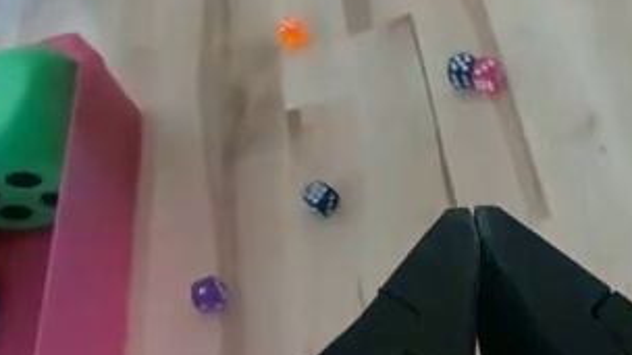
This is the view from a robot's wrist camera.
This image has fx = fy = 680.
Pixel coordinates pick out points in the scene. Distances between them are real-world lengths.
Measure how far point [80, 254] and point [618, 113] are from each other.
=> Best guess: 27.5 cm.
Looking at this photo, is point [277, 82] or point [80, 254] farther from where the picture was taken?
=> Point [277, 82], it's more distant.
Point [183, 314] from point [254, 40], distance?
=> Around 17.9 cm, point to point.
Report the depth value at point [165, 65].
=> It's roughly 46.7 cm from the lens.
